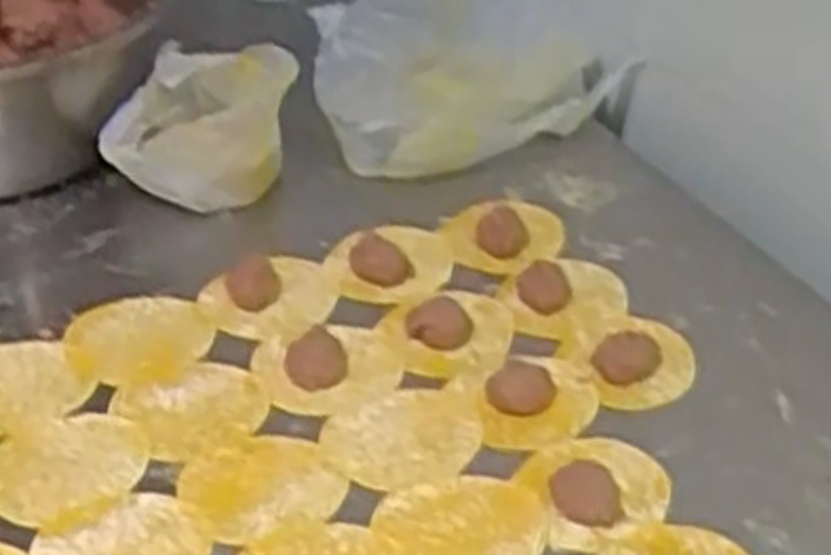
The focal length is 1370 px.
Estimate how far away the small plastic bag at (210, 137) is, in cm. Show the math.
Edge pixels: (98, 136), (282, 136)
Actual size ~ 12.9 cm
Apparent size = 282 - 98 = 184 px
Distance from the camera = focal length * actual size / apparent size = 1370 * 12.9 / 184 = 96.0 cm
